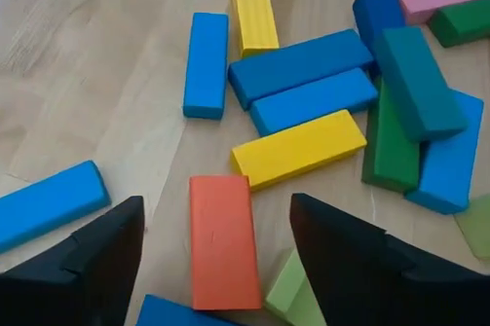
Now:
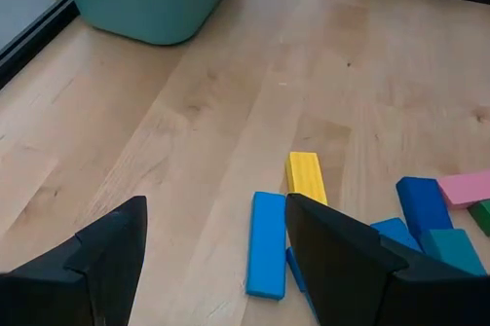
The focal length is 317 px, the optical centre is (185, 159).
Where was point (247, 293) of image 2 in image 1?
[184, 111]
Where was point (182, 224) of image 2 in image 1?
[114, 56]
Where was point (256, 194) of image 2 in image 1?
[195, 15]
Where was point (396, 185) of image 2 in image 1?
[353, 4]
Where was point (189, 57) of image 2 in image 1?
out of view
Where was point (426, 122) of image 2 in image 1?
out of view
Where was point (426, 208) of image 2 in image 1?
[381, 17]
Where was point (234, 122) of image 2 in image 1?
out of view
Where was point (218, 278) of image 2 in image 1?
[154, 104]
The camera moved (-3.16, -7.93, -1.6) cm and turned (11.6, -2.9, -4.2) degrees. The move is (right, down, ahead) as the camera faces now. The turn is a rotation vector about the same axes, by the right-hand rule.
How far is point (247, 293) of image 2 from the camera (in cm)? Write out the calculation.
Match in image 1: (184, 111)
Lens distortion: small
Without the rotation = (184, 111) rotated by (-11.6, 2.9, 4.2) degrees = (201, 176)
Disparity in y = 176 − 293 = -117 px
Pixels from centre = 176 − 159 = 17 px
Depth = (focal length × move down − pixels from centre × move ahead) ÷ disparity = (317 × (-7.93) − 17 × (-1.6)) ÷ (-117) = (-2513.81 − (-27.2)) ÷ (-117) = -2486.61 ÷ (-117) = 21.3 cm
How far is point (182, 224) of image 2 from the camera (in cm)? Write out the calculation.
Match in image 1: (114, 56)
Lens distortion: small
Without the rotation = (114, 56) rotated by (-11.6, 2.9, 4.2) degrees = (138, 120)
Disparity in y = 120 − 224 = -104 px
Pixels from centre = 120 − 159 = -39 px
Depth = (focal length × move down − pixels from centre × move ahead) ÷ disparity = (317 × (-7.93) − (-39) × (-1.6)) ÷ (-104) = (-2513.81 − 62.4) ÷ (-104) = -2576.21 ÷ (-104) = 24.8 cm
